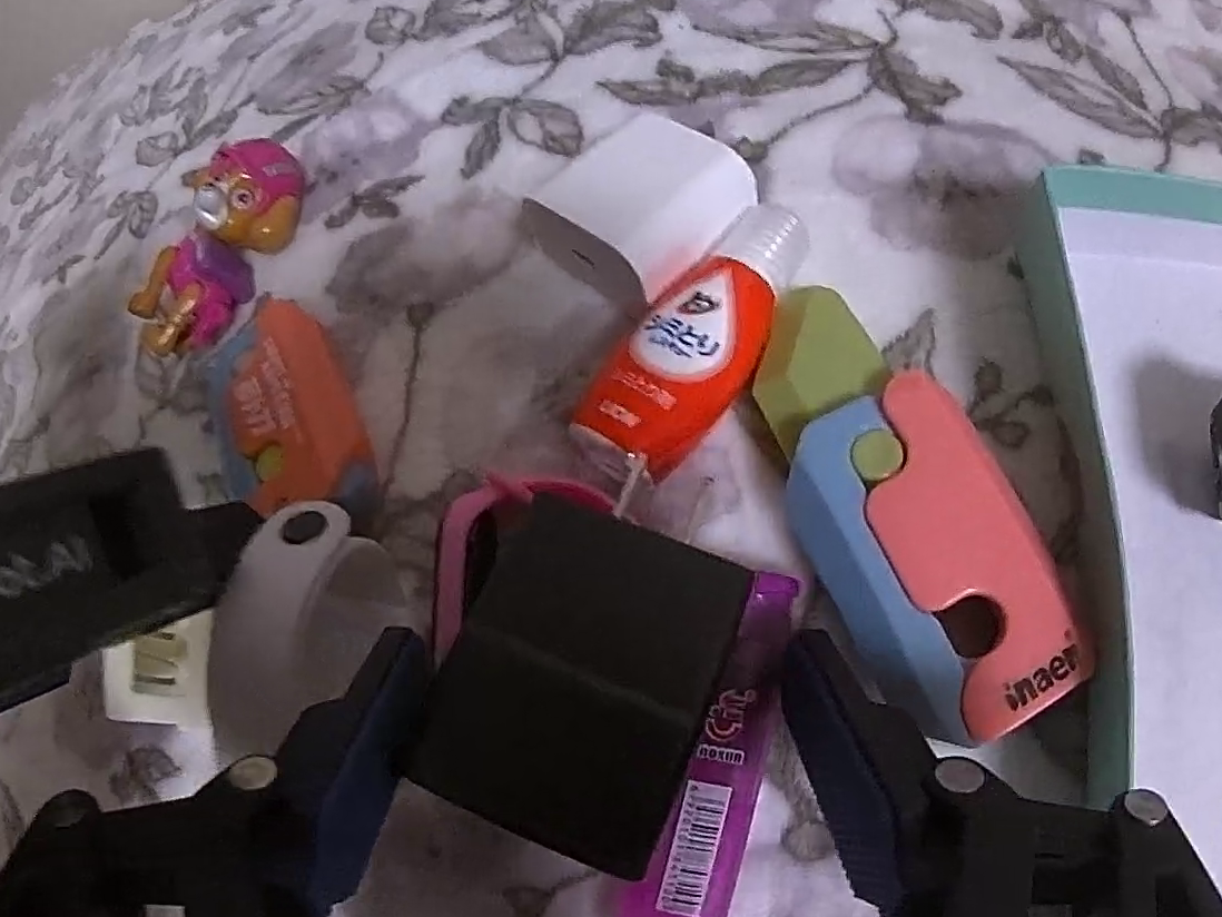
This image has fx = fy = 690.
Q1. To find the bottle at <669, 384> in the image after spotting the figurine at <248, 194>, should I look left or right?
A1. right

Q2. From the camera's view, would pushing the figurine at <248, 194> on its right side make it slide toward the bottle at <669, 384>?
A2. no

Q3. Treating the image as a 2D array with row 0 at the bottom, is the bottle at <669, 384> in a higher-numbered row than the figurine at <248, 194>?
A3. no

